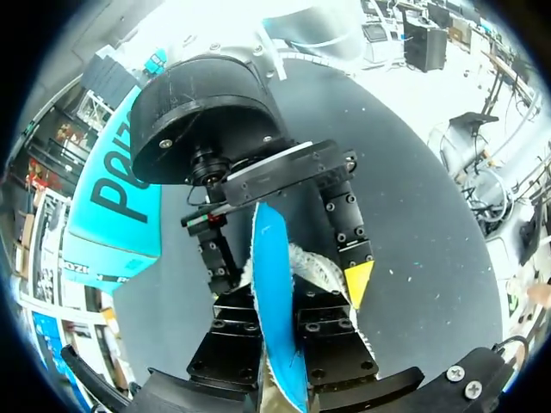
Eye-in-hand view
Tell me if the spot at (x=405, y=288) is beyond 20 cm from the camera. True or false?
false
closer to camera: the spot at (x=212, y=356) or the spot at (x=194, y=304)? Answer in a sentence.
Between the spot at (x=194, y=304) and the spot at (x=212, y=356), the nearer to the camera turns out to be the spot at (x=212, y=356).
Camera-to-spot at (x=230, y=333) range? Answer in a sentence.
The distance between the lens and the spot at (x=230, y=333) is 6.8 cm.
